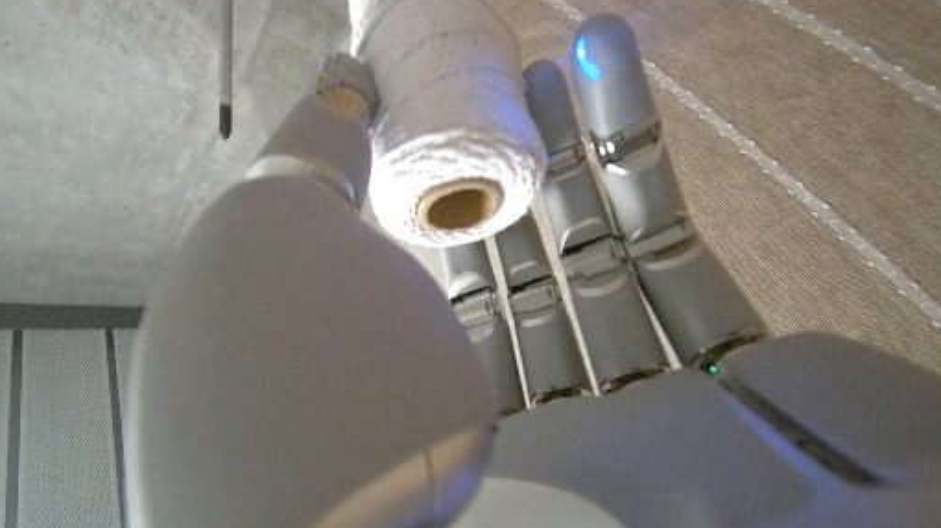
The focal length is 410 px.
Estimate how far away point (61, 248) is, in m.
1.013
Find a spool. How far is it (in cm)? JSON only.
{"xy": [443, 132], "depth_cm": 10.0}
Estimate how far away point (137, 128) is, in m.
0.909
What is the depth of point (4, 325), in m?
1.005
